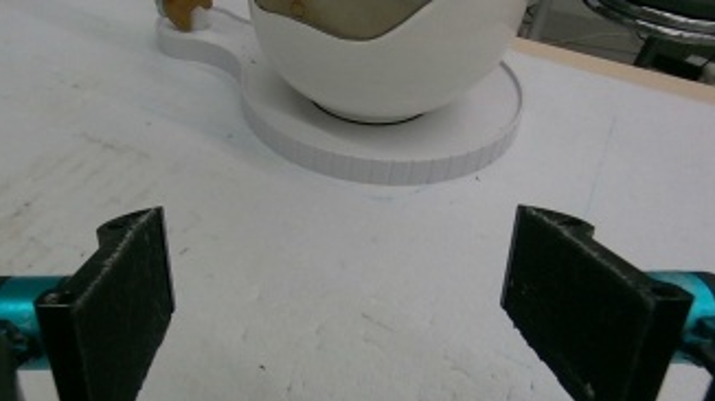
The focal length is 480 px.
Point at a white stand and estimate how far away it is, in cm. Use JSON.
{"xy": [424, 150], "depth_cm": 24.1}
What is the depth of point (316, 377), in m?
0.171
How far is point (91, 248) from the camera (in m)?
0.211
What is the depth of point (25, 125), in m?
0.274
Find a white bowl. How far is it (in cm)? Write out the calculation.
Location: (382, 79)
Endpoints: (270, 61), (498, 61)
Span in the image = 498 - 270 = 228 px
Physical span: about 10.9 cm
Depth = focal length * physical span / span in the image = 480 * 10.9 / 228 = 22.9 cm
